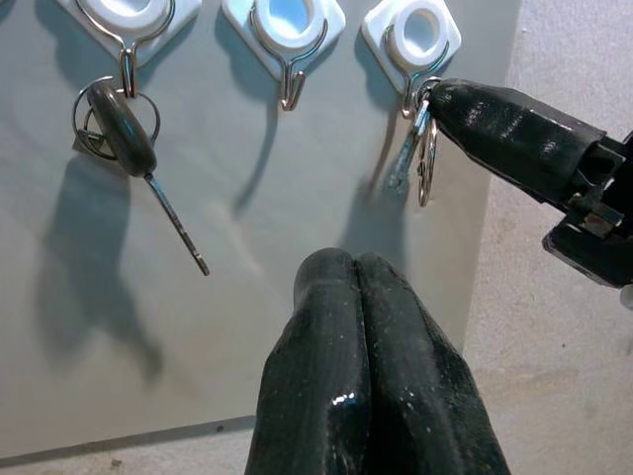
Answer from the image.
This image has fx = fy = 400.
The estimated depth of pixel 136,194 from the camera is 0.16 m.
Pixel 407,69 sits 0.18 m from the camera.
The camera is separated from pixel 476,407 by 0.06 m.
Measured from the camera, the closer of pixel 314,323 and pixel 159,267 is pixel 314,323.
The range from the camera to pixel 246,226 is 0.18 m.
